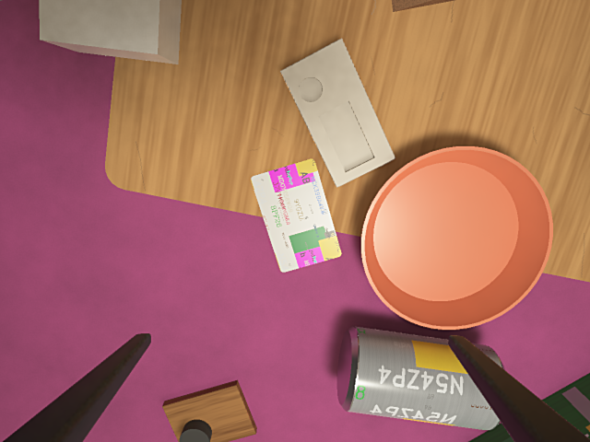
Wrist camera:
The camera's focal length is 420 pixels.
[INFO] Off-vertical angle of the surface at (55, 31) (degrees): 90°
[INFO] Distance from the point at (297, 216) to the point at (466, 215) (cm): 13.8 cm
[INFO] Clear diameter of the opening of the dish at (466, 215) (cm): 14.2 cm
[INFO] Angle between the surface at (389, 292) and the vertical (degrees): 25°
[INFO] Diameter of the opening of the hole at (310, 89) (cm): 1.8 cm
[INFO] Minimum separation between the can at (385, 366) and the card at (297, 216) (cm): 5.9 cm
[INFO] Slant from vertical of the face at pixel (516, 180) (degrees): 25°
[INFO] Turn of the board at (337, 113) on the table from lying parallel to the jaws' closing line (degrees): 63°
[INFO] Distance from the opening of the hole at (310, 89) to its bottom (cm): 0.3 cm
